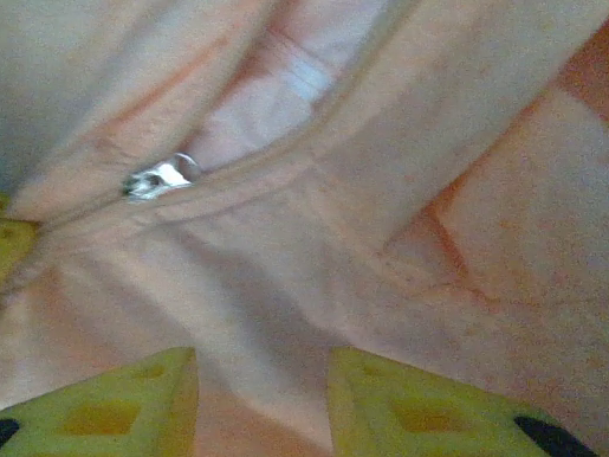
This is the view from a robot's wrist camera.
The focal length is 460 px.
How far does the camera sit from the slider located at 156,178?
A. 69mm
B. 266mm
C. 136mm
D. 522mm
C
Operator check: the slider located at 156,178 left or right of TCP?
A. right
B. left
B
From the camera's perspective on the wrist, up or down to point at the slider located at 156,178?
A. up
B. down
A
